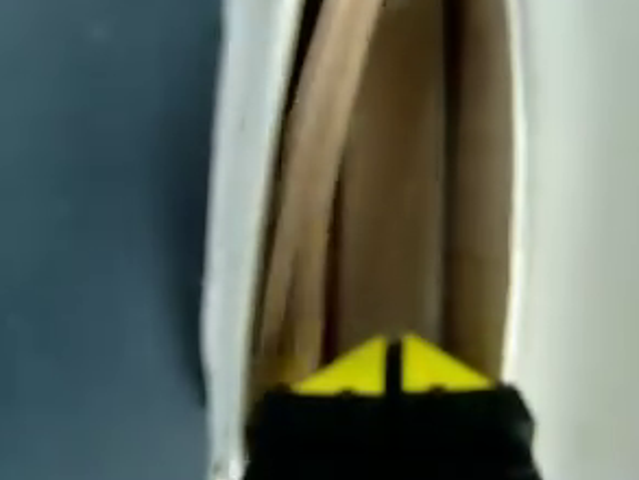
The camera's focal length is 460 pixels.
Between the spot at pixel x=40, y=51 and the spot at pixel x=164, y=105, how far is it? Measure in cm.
6.5
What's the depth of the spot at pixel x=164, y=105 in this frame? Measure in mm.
183
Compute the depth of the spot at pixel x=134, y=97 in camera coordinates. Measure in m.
0.179
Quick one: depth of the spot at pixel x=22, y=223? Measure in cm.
16.9
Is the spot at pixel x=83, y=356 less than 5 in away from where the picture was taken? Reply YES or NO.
NO
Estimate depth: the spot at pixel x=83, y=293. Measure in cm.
17.9
